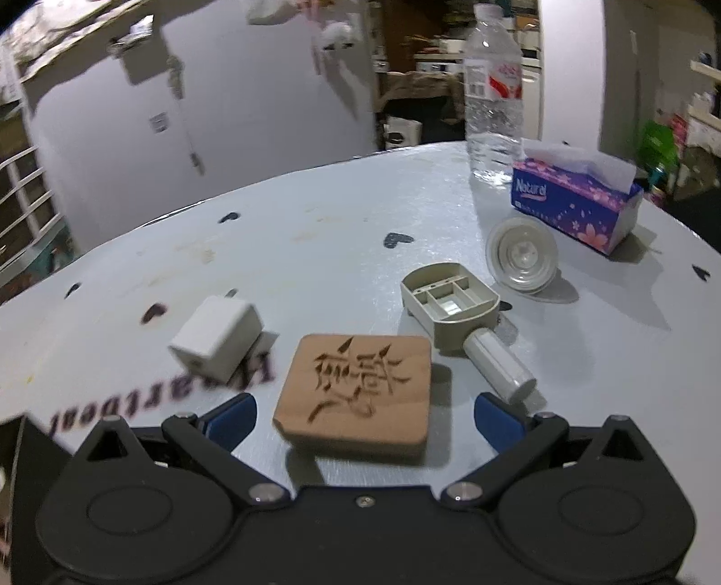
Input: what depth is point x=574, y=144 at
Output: Close to 134.4 cm.
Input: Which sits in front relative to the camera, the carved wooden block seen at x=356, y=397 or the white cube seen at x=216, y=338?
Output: Pretty sure it's the carved wooden block.
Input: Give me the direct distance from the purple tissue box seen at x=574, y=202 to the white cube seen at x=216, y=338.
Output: Somewhere around 30.4 cm.
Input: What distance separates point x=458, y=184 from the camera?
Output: The camera is 38.1 cm from point x=458, y=184.
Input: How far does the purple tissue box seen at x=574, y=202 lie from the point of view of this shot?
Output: It's roughly 24.9 cm from the lens.
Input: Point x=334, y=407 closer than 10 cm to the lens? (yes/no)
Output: no
